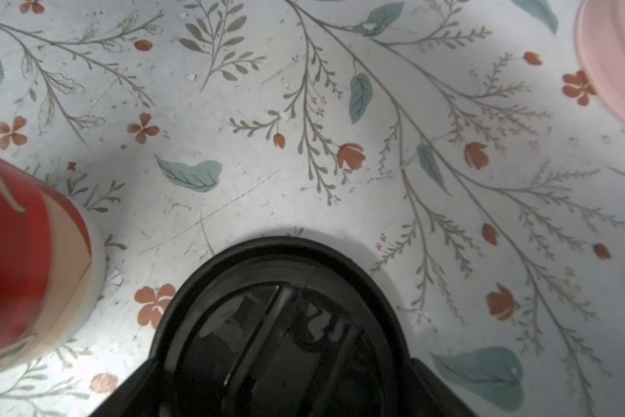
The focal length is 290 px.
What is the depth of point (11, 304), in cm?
7.0
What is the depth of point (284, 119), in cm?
12.9
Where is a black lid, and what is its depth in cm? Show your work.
Pixel: (280, 349)
Endpoints: (154, 356), (407, 356)
Size in the image = 407 - 154 = 253 px
True size ≈ 8.4 cm
Depth = focal length * true size / size in the image = 290 * 8.4 / 253 = 9.6 cm
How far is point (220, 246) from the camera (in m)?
0.116
